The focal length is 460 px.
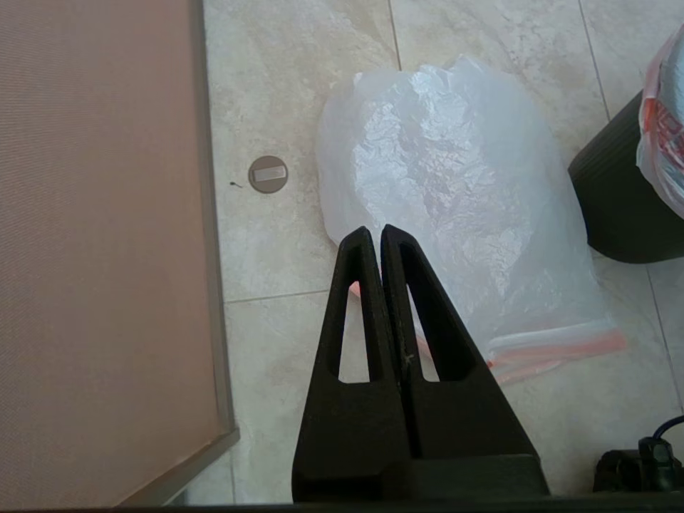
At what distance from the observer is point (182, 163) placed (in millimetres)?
565

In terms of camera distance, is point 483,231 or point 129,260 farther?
point 483,231

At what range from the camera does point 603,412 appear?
0.63 meters

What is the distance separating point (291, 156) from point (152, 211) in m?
0.29

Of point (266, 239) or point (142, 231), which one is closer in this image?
point (142, 231)

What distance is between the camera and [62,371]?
0.30 meters

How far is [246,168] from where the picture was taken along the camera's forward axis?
70.2cm

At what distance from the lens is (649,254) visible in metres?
0.59

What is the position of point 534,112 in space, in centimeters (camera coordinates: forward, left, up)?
(61.6, -25.2, 18.9)

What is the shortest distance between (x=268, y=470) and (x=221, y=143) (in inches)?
18.60

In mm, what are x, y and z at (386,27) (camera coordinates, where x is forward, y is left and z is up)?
(770, -71, 375)

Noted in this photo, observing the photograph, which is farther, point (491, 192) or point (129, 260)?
point (491, 192)

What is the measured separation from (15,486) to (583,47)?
91.2 centimetres

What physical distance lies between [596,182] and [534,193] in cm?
11.5

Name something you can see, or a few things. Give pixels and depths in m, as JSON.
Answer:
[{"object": "bin", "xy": [616, 207], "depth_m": 0.575}]

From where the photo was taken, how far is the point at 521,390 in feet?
2.09

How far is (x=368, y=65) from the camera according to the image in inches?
29.58

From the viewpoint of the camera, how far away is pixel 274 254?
67.0 centimetres
